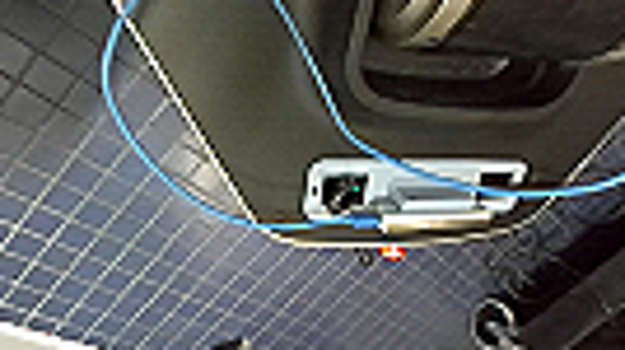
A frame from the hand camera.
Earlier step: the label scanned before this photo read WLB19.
Input: which is deeper the spot at pixel (506, 310) or the spot at pixel (202, 91)
Output: spot at pixel (506, 310)
Input: Give me the direct distance from the spot at pixel (328, 179) to the dark blue tiled floor near (90, 235). Give it in metres.
Output: 0.485
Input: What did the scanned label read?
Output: The scanned label read WLB19.
Input: Report the depth value at the spot at pixel (599, 305). Give it in metres.
Output: 0.933
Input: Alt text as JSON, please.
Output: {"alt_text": "Blue cable looping past a pale fitting on a dark panel, with bluish tiles behind"}
Input: camera to the dark blue tiled floor near (90, 235) distance pls
Give it in metres.
Output: 0.650
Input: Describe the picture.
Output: A blurry close view shows a dark panel with a pale, socket-like fitting and a thin blue cable looping across it, above a surface of dark bluish tiles with light grout lines.
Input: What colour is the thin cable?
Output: The thin cable is light blue.
